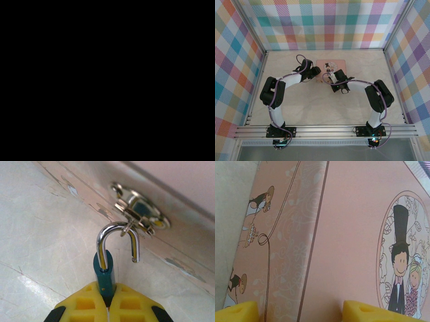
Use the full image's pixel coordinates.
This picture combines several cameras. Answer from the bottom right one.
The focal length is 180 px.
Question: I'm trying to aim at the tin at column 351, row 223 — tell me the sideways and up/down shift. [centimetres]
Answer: 2.9 right, 3.8 up

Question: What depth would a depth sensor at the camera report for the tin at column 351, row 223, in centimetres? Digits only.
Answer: 9.9

